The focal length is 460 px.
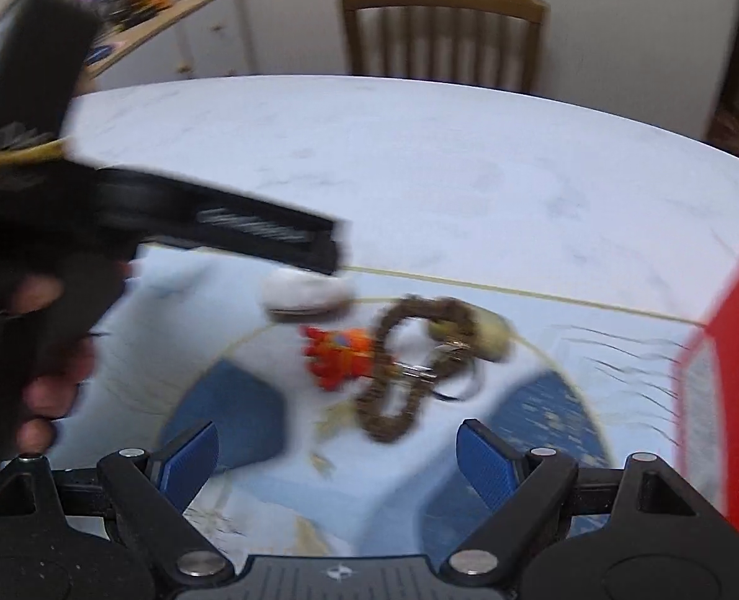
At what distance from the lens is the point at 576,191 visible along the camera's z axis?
356 millimetres

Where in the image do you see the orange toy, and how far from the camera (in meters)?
(343, 359), 0.247 meters

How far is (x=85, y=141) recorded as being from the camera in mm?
475

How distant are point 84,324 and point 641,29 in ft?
4.14

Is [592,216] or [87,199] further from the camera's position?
[592,216]

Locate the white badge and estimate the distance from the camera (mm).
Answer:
[306,294], 264 mm

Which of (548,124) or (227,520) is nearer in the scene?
(227,520)

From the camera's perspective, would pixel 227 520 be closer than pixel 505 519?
No

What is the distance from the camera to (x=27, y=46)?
0.306 ft

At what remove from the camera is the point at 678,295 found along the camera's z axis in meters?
0.28

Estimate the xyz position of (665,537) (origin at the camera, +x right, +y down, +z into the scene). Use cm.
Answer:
(4.7, 3.6, 5.4)

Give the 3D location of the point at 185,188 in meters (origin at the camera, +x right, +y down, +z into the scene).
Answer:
(-0.057, -0.036, 0.135)

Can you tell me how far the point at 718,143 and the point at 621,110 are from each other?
5.469 ft

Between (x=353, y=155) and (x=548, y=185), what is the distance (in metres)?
0.17

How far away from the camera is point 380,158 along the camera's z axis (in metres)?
0.39

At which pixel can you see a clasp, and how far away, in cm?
[407, 371], 24.7 cm

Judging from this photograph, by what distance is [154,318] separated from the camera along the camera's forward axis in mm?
286

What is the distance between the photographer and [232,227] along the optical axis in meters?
0.15

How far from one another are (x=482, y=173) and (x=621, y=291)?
0.15m

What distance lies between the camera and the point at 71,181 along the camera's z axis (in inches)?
4.58
